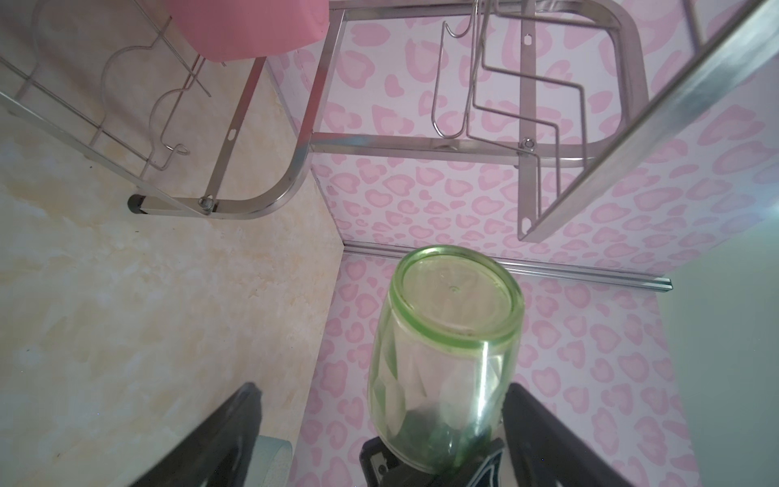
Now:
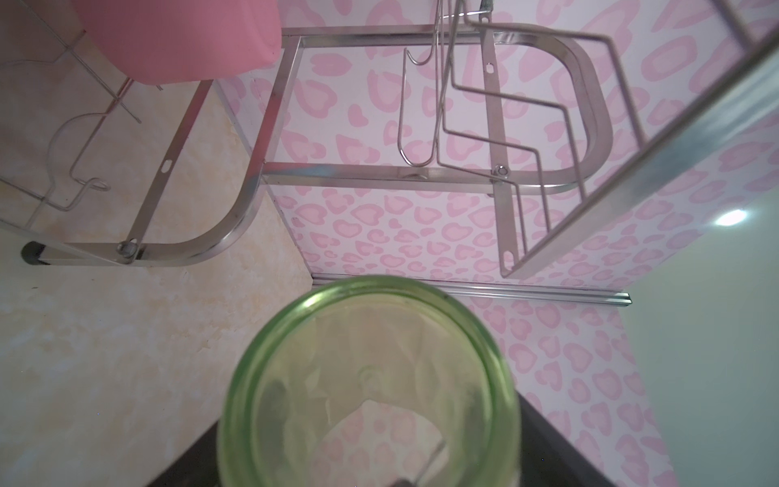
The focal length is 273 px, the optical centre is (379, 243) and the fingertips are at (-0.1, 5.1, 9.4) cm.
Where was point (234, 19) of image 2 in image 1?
[291, 3]
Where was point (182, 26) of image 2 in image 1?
[249, 12]
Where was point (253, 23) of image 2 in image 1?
[307, 6]
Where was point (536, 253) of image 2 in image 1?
[546, 216]
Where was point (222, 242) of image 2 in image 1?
[276, 202]
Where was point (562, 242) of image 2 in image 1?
[564, 208]
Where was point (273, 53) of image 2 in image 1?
[322, 31]
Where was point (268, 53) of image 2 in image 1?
[318, 31]
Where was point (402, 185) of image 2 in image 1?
[434, 156]
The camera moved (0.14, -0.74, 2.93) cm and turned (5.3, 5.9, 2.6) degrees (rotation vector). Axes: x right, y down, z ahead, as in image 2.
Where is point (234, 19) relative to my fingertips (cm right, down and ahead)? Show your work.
In image 1: (291, 3)
Lens distortion: small
With the camera's turn undone = (291, 3) rotated by (-5.3, -5.9, -2.6) degrees = (256, 41)
Shift in x = 256 - 234 = 22 px
Pixels from centre = 256 - 379 = -123 px
Depth = (focal length * move right - pixels from centre * move ahead) / shift = (273 * 0.14 - (-123) * 2.93) / 22 = (38.22 - (-360.39)) / 22 = 398.61 / 22 = 18.1 cm
Right of the camera: about -9.6 cm
Down from the camera: about -14.0 cm
Offset = (right, down, depth) - fingertips = (-9.6, -14.0, 18.1) - (-0.1, 5.1, 9.4) = (-9.5, -19.1, 8.7) cm
Between the fingers? no
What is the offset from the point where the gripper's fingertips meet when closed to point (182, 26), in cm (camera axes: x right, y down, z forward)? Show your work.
In image 1: (249, 12)
Lens distortion: small
With the camera's turn undone = (249, 12) rotated by (-5.3, -5.9, -2.6) degrees = (214, 48)
Shift in x = 214 - 182 = 32 px
Pixels from centre = 214 - 379 = -165 px
Depth = (focal length * move right - pixels from centre * move ahead) / shift = (273 * 0.14 - (-165) * 2.93) / 32 = (38.22 - (-483.45)) / 32 = 521.67 / 32 = 16.3 cm
Right of the camera: about -11.8 cm
Down from the camera: about -12.2 cm
Offset = (right, down, depth) - fingertips = (-11.8, -12.2, 16.3) - (-0.1, 5.1, 9.4) = (-11.7, -17.3, 6.9) cm
Between the fingers? no
